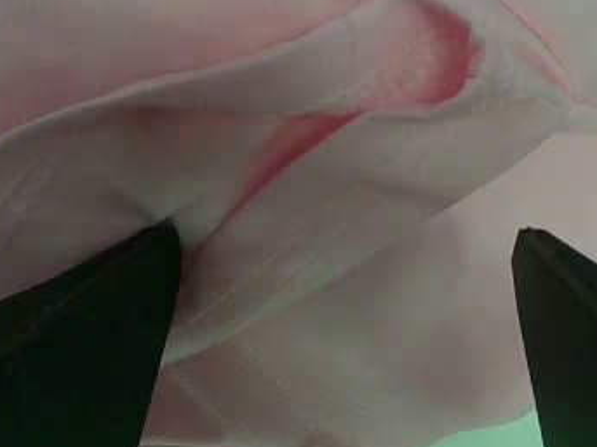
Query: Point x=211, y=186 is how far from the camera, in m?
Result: around 0.143 meters
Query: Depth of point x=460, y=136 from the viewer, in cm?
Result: around 15.1 centimeters
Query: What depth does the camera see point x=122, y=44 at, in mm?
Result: around 130 millimeters
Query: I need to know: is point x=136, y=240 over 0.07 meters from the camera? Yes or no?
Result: yes
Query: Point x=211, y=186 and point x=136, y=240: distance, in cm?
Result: around 1.8 centimeters
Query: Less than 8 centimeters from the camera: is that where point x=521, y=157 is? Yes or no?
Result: no
